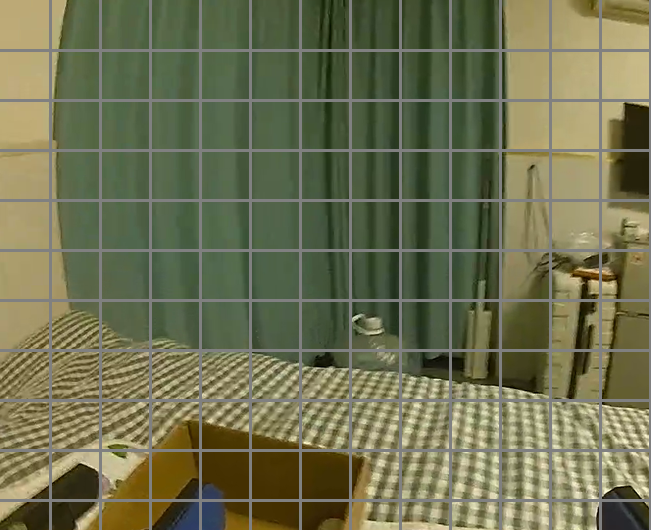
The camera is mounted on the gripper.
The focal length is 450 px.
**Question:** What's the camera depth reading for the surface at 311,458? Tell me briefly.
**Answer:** Approximately 36.3cm.

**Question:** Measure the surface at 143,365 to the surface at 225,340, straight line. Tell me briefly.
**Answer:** Somewhere around 94.8cm.

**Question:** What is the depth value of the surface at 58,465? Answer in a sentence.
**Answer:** The depth is 40.4cm.

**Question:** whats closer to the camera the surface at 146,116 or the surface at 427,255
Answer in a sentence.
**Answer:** The surface at 146,116 is nearer.

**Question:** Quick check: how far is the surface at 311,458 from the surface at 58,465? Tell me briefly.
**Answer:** ~30.3cm

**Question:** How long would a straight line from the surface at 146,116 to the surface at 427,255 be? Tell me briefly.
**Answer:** About 151.7cm.

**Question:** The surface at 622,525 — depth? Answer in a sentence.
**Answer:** It's about 7.0cm away.

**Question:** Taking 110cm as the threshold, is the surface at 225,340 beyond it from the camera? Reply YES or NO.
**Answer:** YES

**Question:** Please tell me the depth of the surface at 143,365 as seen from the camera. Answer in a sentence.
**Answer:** I'd estimate 73.9cm.

